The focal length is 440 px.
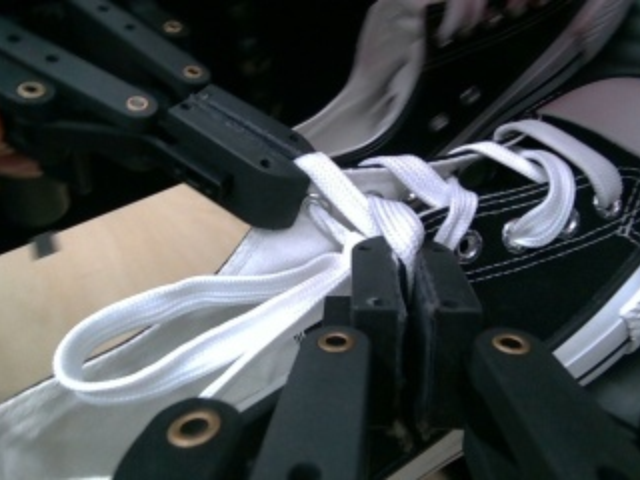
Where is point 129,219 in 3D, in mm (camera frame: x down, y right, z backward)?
(-24, -218, -517)

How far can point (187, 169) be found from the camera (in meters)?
0.130

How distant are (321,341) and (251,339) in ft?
0.146

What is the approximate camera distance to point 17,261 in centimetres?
48.2

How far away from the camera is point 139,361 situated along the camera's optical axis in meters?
0.132

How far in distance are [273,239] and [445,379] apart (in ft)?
0.228

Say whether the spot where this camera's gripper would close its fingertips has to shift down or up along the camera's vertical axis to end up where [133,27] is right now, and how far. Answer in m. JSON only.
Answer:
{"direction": "up", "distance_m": 0.075}

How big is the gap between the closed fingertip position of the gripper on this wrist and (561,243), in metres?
0.068

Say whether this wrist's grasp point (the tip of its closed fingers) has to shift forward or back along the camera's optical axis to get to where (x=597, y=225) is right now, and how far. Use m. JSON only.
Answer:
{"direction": "forward", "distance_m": 0.031}

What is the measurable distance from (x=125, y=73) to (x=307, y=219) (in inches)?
3.23

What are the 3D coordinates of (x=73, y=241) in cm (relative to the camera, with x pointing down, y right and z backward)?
(0.1, -27.0, -49.9)

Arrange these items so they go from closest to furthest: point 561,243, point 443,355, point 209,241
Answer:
1. point 443,355
2. point 561,243
3. point 209,241

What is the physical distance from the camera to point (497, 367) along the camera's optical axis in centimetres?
6.3

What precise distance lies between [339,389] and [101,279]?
43.6cm

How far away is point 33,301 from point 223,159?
393mm

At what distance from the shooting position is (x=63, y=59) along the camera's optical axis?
127mm

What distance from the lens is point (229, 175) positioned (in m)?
0.129

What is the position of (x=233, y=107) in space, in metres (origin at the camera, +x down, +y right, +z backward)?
(-0.041, -0.026, -0.136)

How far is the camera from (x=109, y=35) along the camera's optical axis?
0.142 m

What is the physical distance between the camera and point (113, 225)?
512 mm

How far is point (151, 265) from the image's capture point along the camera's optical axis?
445 millimetres

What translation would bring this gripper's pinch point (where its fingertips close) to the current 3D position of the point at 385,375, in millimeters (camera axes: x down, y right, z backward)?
(17, -7, 35)

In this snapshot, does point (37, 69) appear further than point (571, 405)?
Yes

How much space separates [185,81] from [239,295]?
70 mm

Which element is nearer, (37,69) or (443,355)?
(443,355)

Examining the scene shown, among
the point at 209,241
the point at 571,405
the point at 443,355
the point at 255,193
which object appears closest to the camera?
the point at 571,405

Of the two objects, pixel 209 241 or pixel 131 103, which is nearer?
pixel 131 103
